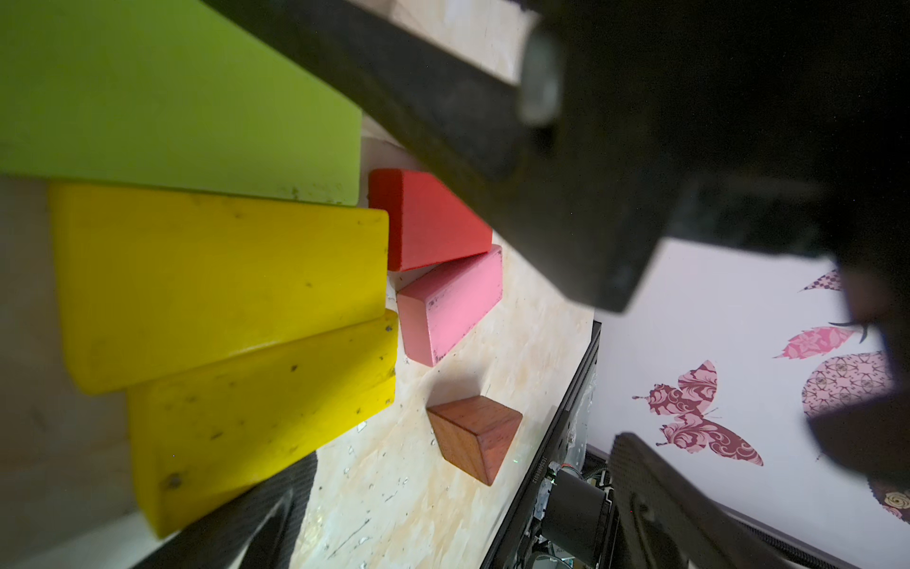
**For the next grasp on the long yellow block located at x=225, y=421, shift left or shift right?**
left

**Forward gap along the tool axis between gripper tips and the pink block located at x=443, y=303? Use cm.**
About 4.4 cm.

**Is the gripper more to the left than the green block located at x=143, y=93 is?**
no

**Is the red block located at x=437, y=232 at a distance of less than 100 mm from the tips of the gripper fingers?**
yes

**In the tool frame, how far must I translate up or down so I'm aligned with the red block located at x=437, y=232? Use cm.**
4.9 cm up.

